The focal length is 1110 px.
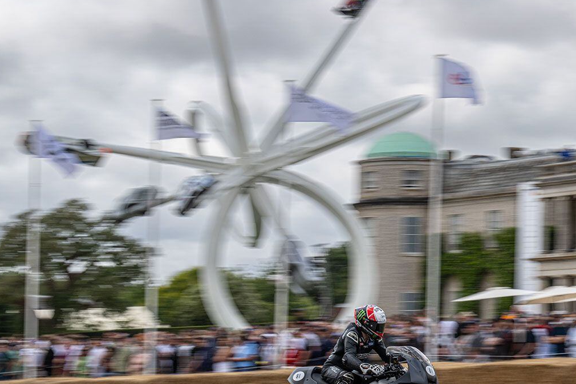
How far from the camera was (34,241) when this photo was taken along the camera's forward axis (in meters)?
45.4

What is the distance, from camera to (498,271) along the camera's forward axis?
65.0m

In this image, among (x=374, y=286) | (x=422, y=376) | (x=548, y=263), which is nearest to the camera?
(x=422, y=376)

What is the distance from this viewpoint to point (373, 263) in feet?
135

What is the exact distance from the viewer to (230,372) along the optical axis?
24.1m

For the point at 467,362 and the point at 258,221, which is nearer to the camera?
the point at 467,362

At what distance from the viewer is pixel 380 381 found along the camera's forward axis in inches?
486

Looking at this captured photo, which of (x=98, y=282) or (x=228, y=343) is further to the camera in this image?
(x=98, y=282)

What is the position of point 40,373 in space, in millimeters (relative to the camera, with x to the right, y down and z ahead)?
(-6361, 4656, 28407)

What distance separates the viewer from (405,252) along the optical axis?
68.8 m

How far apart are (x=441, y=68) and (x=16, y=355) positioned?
13.7 metres

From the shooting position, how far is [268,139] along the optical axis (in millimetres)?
41646

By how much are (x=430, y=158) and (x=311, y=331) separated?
47349 millimetres

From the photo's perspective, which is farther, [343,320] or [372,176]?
[372,176]

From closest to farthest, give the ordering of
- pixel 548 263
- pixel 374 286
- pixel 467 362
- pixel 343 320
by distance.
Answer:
pixel 467 362
pixel 343 320
pixel 374 286
pixel 548 263

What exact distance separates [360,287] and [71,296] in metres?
30.4

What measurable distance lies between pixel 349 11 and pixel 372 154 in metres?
31.5

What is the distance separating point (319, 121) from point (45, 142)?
988cm

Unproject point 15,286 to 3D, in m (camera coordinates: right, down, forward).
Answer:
(-16.09, 5.59, 65.41)

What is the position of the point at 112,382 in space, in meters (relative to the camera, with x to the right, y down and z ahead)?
(-3.91, 4.22, 24.56)

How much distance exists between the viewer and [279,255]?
3975 cm

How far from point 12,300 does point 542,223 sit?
103 feet

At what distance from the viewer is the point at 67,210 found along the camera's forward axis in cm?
6711
